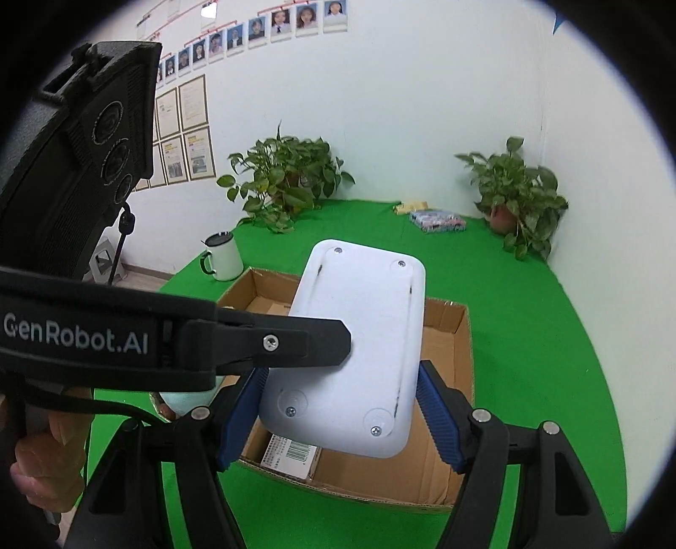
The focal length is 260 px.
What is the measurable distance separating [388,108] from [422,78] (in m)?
0.18

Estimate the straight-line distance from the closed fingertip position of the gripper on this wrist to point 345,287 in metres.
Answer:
0.04

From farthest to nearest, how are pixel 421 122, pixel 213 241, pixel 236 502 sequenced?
pixel 421 122 > pixel 213 241 > pixel 236 502

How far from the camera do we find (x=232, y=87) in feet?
2.74

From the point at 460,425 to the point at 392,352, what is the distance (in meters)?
0.05

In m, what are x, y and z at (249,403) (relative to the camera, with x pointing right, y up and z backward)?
(-0.036, -0.045, -0.093)

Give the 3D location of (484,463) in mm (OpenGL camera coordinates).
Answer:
(39, -47, -51)

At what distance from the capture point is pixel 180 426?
2.51 inches

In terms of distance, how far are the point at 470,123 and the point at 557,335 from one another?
0.78 meters

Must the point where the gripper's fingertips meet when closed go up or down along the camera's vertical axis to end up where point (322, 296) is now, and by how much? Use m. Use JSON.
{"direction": "up", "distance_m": 0.034}

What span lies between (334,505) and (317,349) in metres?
0.27

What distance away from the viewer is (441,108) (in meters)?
0.73

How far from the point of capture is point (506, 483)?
22.4cm

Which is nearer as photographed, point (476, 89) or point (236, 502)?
point (236, 502)

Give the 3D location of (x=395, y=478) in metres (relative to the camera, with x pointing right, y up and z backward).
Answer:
(0.069, -0.234, -0.258)

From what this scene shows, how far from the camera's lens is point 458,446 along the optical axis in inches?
2.55

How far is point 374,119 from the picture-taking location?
0.83 m

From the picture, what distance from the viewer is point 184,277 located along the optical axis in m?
0.62

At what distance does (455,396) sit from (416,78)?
103.0 cm

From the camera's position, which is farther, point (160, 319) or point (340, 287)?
point (340, 287)

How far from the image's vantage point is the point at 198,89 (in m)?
0.85

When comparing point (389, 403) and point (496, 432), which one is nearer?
point (496, 432)

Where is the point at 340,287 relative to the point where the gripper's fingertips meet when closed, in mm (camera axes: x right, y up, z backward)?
(-1, 38, -1)

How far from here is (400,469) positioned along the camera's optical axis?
26.6 centimetres

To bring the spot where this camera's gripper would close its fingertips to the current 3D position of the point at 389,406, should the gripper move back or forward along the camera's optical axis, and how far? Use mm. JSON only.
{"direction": "back", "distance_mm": 27}

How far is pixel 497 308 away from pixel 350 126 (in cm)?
82.8

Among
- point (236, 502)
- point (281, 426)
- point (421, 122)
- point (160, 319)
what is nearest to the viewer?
point (160, 319)
